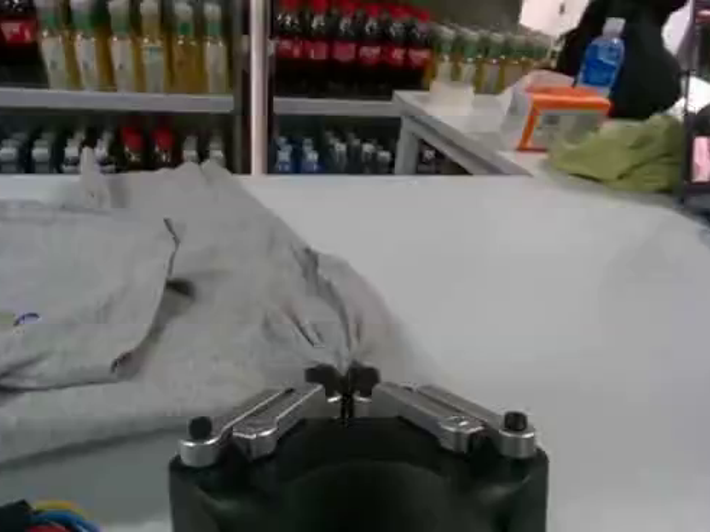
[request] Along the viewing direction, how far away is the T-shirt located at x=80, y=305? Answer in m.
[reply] It's about 0.285 metres away.
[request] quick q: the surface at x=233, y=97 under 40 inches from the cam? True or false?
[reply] False.
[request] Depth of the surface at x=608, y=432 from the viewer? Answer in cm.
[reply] It's about 27.9 centimetres away.
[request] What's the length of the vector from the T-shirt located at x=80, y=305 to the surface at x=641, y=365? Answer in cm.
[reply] Straight line: 37.5 centimetres.
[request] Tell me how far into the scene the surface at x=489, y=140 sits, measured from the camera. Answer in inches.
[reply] Estimated at 33.8 inches.
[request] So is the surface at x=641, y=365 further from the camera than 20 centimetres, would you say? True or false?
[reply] True.
